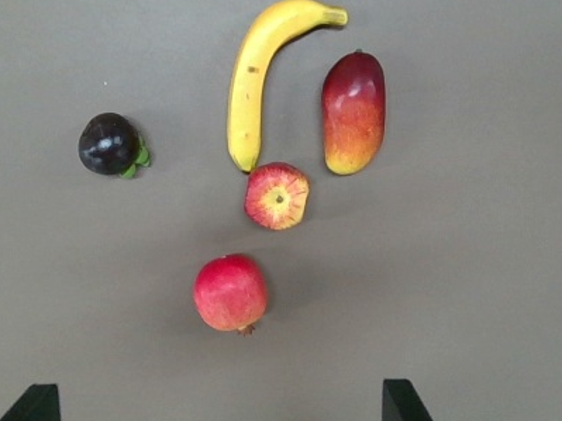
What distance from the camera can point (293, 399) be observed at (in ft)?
2.143

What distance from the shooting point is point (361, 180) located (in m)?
0.597

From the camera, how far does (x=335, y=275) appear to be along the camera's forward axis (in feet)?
2.036

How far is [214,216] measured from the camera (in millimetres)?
598

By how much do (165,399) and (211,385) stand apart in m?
0.058

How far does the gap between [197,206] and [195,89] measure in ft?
0.413

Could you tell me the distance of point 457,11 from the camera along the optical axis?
56.2 cm

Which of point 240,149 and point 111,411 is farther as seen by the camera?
point 111,411

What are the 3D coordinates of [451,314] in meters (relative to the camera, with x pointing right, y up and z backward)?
(0.195, -0.119, -0.638)

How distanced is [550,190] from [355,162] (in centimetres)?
23.1

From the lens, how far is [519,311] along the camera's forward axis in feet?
2.104

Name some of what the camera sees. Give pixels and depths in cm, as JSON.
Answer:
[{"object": "apple", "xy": [278, 196], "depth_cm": 53.3}, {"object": "pomegranate", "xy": [231, 293], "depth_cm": 55.5}]

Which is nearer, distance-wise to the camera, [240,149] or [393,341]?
[240,149]

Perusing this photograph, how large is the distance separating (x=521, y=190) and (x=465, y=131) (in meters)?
0.093

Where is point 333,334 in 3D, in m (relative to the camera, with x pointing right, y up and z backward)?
(0.059, -0.142, -0.637)

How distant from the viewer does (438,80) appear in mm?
577

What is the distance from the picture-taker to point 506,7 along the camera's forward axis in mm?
564

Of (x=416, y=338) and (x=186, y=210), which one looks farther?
(x=416, y=338)
